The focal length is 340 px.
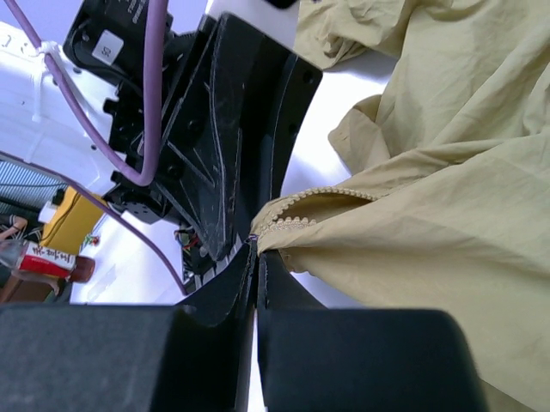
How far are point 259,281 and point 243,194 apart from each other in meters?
0.095

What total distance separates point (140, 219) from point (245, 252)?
38.3 cm

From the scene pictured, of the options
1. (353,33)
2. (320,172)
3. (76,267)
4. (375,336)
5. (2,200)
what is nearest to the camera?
(375,336)

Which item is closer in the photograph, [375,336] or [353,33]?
[375,336]

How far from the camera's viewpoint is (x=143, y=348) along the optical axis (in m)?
0.031

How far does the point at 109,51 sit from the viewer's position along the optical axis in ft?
0.627

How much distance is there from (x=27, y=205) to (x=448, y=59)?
15.109ft

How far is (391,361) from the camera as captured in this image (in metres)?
0.031

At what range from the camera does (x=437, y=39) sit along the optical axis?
27.2 centimetres

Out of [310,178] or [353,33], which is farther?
[310,178]

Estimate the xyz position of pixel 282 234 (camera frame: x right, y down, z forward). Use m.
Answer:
(0.003, 0.010, 0.138)

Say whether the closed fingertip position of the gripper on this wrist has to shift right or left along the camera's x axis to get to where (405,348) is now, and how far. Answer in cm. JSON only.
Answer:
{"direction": "right", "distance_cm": 1.8}

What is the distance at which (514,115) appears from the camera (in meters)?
0.237

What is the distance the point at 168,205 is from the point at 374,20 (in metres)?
0.323

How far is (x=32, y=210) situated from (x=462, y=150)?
4641 mm

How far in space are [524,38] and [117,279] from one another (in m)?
0.731

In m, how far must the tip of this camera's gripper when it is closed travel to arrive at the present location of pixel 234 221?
0.023

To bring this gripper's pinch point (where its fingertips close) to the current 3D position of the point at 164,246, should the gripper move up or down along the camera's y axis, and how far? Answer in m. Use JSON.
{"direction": "down", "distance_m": 0.046}

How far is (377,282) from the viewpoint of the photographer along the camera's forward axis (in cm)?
16.1

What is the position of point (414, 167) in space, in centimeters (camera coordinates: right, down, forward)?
(8.9, -2.8, 21.4)

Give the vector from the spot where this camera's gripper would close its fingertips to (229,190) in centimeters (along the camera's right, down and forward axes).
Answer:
(-1.6, -2.7, 1.5)

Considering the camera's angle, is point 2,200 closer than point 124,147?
No

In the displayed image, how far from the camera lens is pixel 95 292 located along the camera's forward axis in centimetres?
76.5

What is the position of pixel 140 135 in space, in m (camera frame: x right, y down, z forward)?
(-0.090, -0.051, 0.225)

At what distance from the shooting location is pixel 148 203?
1.396 ft

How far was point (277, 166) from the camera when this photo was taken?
0.605 ft

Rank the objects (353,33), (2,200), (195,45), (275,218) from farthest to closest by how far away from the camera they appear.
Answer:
(2,200), (353,33), (195,45), (275,218)
